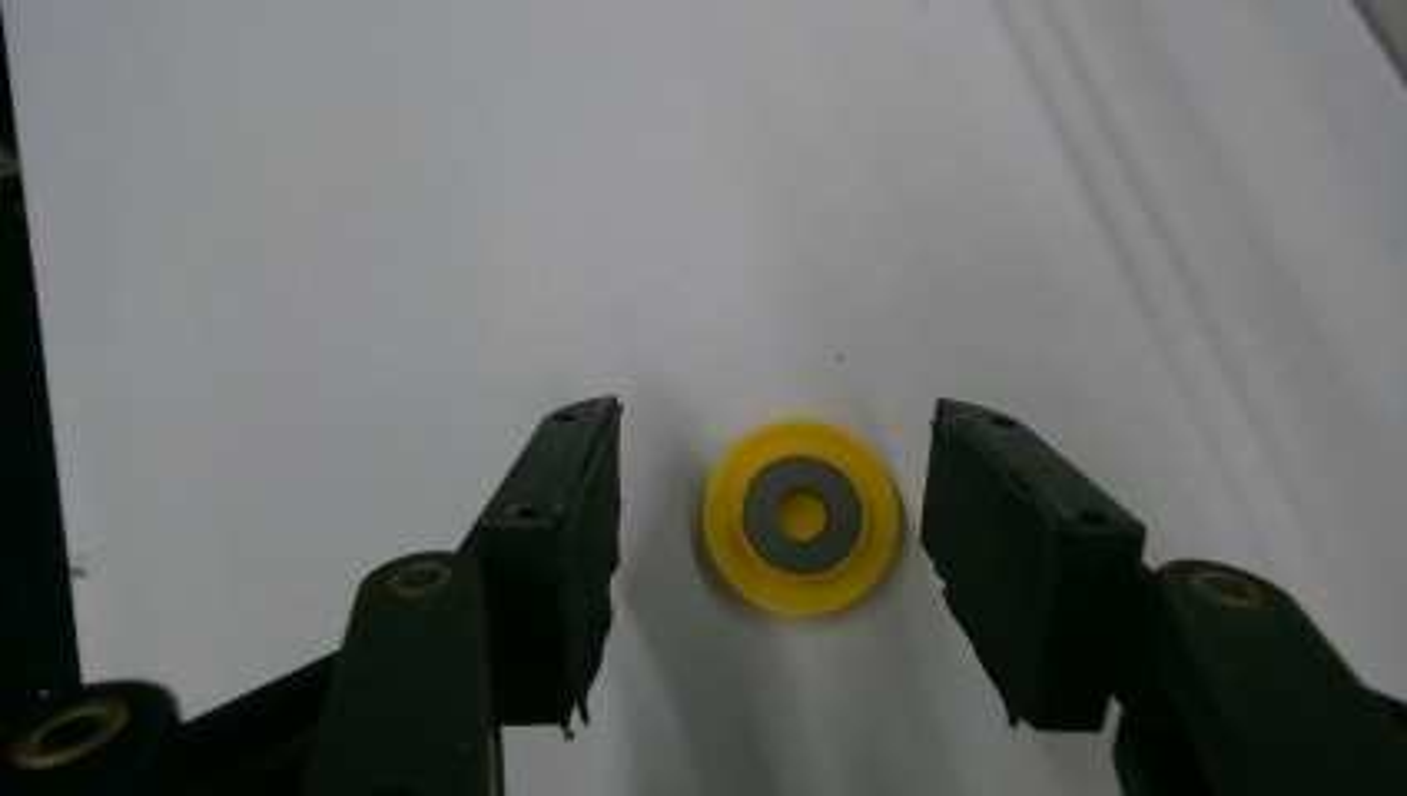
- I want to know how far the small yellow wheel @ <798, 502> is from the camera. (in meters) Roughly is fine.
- 0.11 m.
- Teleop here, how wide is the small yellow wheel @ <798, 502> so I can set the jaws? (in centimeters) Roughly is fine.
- 3 cm.
